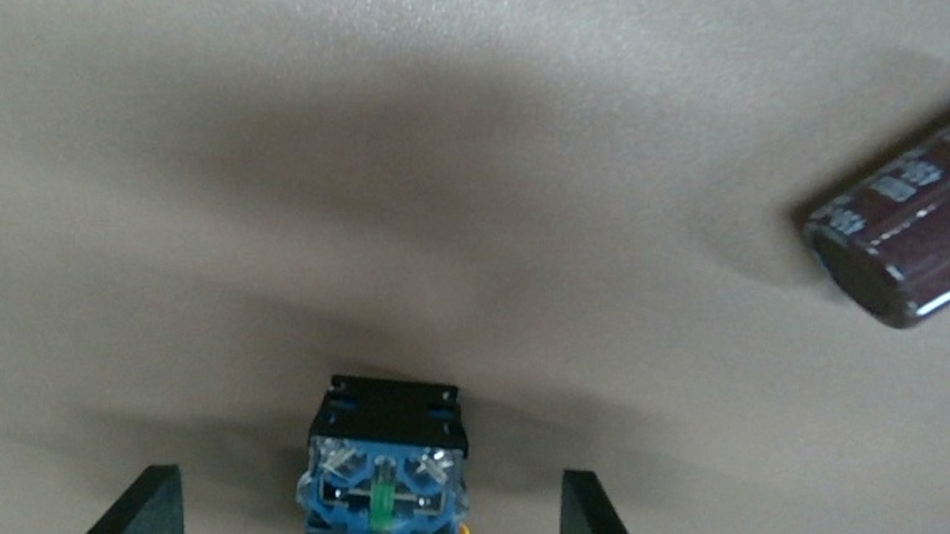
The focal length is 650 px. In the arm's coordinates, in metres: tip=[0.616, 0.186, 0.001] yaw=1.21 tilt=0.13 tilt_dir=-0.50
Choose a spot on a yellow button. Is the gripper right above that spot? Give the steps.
Yellow button: pixel (384, 484)
Spot straight below the gripper: (377, 484)
Offset right in the image ≈ 0.004 m
Offset up in the image ≈ 0.014 m
Image right, in the arm's axes = (cos(yaw), sin(yaw)) = (cos(1.21), sin(1.21)) = (0.353, 0.936)
Image up, in the arm's axes = (-sin(yaw), cos(yaw)) = (-0.936, 0.353)
Move = offset right × image right + offset up × image up = 0.004 × (0.353, 0.936) + 0.014 × (-0.936, 0.353) = (-0.012, 0.009) m
New position = tip + move = (0.616, 0.186) + (-0.012, 0.009) = (0.604, 0.195) m
Distance to move = √((-0.012)² + 0.009²) = 0.015 m
Lined up (within 0.02 m)? 0.015 < 0.02, so yes
